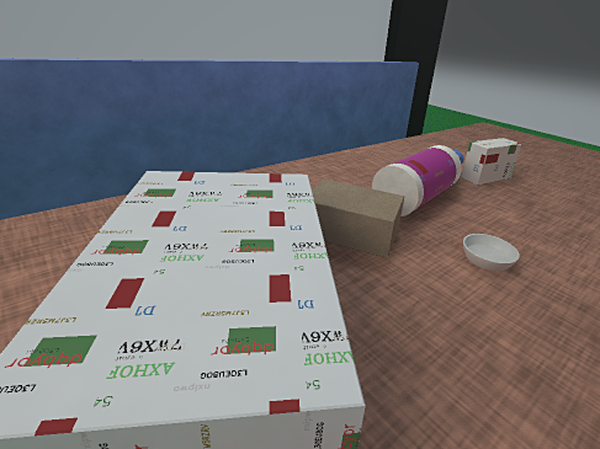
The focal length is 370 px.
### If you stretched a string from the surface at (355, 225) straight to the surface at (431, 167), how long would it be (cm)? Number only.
16.3

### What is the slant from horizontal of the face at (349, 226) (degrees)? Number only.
90

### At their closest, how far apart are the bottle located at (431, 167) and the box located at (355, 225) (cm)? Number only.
2.4

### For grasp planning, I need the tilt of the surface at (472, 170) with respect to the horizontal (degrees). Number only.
90

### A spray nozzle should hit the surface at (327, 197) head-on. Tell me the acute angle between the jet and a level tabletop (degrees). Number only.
90

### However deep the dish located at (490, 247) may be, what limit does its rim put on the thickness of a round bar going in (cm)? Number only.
5.6

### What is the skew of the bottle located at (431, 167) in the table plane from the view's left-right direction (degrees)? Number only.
47

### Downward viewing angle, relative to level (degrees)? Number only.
30

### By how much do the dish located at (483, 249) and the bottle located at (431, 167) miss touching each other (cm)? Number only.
7.0

